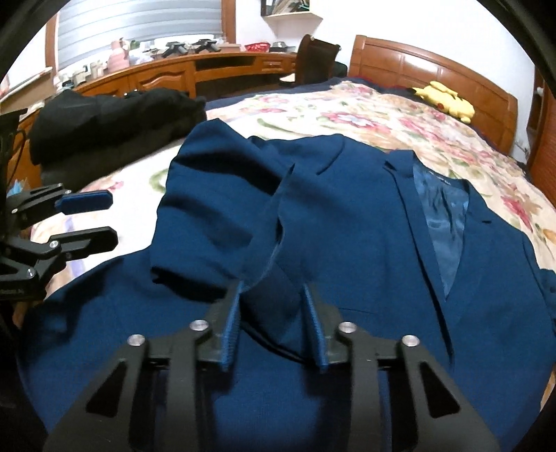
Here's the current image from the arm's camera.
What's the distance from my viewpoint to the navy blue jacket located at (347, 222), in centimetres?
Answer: 17.1 cm
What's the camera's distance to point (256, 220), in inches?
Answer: 6.1 in
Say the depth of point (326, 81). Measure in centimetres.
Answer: 115.2 cm
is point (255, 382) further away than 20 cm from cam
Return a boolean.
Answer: false
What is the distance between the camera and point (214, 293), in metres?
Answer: 0.125 m
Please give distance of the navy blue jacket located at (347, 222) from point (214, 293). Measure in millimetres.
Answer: 118 mm
